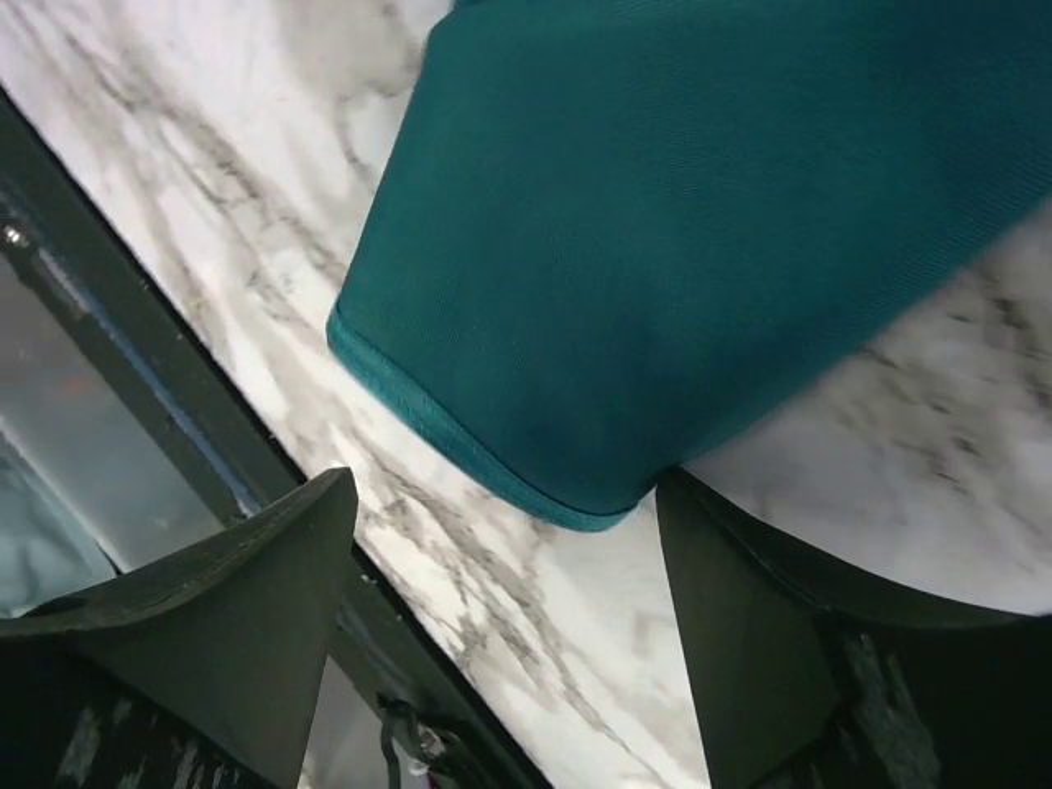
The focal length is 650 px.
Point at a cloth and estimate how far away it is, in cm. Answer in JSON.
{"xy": [651, 206], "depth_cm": 10.9}
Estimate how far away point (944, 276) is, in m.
0.096
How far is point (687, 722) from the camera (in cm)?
20.8
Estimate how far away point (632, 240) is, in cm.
11.4
